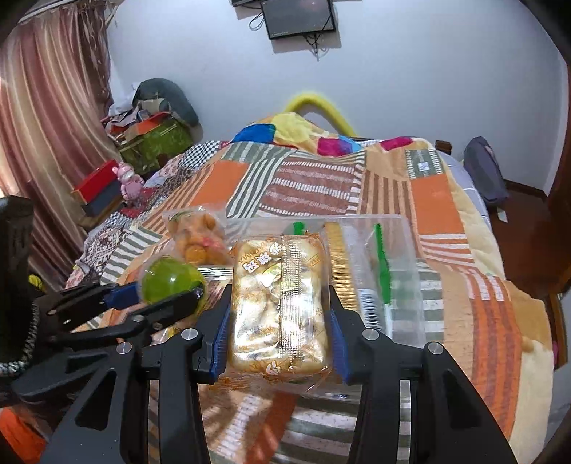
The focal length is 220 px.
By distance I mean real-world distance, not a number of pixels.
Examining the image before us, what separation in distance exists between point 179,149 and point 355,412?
1.78 m

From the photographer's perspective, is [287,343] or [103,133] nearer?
[287,343]

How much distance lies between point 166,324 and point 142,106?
1856 mm

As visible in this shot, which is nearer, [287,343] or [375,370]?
[375,370]

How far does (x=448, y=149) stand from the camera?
2.076 feet

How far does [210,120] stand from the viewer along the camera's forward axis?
4.902 ft

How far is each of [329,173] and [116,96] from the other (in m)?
2.13

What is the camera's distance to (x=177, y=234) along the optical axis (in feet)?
0.68

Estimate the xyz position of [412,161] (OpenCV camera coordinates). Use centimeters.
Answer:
(31.6, -17.5, 47.5)

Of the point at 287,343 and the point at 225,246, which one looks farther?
the point at 225,246

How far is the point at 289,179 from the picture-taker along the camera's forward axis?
19.29 inches

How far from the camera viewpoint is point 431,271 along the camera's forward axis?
0.21 meters

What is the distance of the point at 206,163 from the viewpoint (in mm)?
649

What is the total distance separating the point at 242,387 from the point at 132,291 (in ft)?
0.42

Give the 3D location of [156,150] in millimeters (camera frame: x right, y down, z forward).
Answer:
(-880, -565, 1291)

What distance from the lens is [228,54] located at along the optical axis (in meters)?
1.10

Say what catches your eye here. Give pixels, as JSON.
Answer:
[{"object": "curtain", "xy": [48, 123]}, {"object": "grey bag", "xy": [484, 171]}]

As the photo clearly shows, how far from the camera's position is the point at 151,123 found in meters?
1.23
